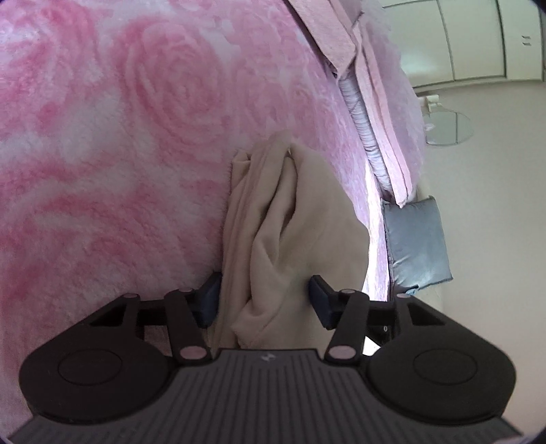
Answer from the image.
- Say the depth of the point at (229, 115). Give it in cm.
= 19.5
- What's the range from the camera to the point at (330, 99)? Give it in cm.
= 53.1
- What is the Euclidean distance between the point at (229, 115) and the point at (192, 41)? Give it in cm.
= 7.4
